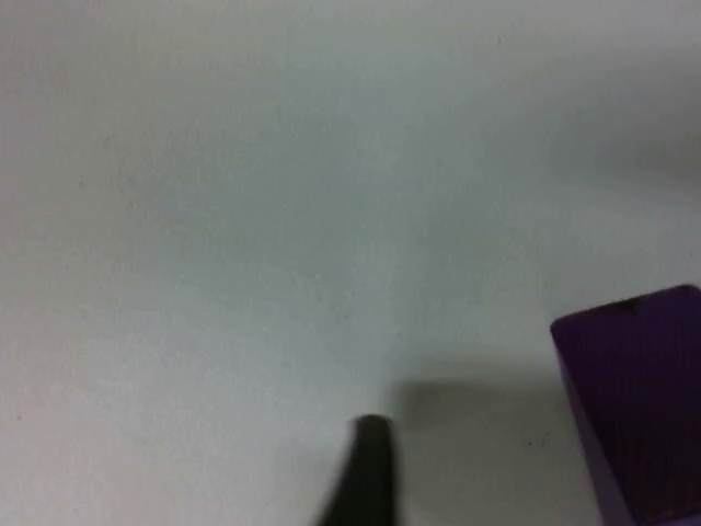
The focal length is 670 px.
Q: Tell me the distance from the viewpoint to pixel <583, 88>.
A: 0.138 m.
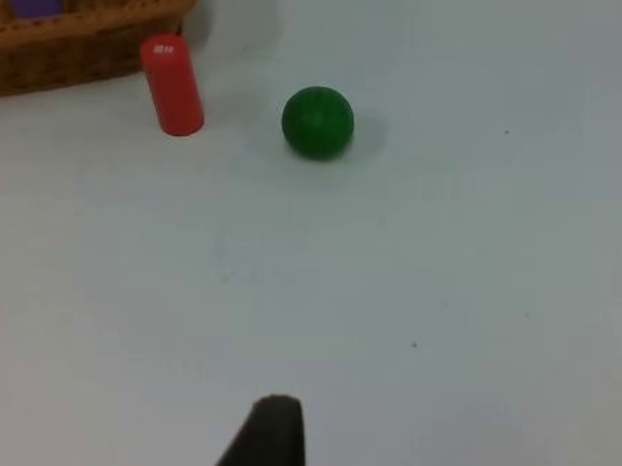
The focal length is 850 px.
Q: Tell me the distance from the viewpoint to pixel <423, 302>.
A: 0.461 m.
